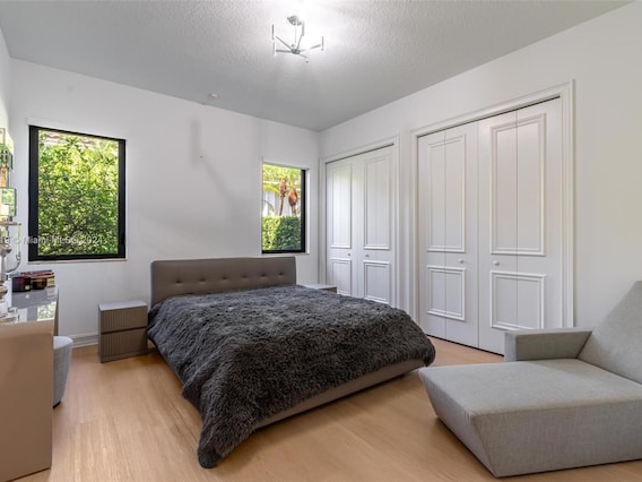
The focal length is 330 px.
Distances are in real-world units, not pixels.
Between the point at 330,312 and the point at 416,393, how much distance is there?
2.77 ft

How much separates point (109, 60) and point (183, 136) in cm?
105

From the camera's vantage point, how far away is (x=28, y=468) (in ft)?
5.08

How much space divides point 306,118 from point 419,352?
3.39 m

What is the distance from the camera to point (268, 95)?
12.7 ft

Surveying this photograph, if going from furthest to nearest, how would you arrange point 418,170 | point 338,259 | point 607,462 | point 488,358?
point 338,259, point 418,170, point 488,358, point 607,462

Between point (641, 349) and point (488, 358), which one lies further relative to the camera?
point (488, 358)

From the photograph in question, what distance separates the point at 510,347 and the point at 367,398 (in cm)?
101

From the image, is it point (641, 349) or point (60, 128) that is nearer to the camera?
point (641, 349)

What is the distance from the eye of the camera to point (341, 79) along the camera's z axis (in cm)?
349

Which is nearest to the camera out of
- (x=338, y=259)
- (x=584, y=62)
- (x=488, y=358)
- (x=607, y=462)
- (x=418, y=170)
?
(x=607, y=462)

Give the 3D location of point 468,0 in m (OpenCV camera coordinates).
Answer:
(1.03, -1.68, 2.35)

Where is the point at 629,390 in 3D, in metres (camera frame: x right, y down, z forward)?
(1.55, 0.76, 1.70)

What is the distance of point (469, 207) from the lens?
3.40 metres

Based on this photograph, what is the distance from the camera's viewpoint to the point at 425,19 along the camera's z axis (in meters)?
2.54

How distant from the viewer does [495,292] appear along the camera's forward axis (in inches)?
126

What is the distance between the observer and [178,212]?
13.0ft

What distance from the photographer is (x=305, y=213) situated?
5.19 m

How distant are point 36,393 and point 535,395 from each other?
2403mm

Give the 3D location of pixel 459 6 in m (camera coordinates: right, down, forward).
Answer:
(0.99, -1.68, 2.40)

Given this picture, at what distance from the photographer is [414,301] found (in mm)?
3908

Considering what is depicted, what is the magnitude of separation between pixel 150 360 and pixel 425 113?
377 centimetres

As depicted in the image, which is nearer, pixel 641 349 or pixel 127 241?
pixel 641 349
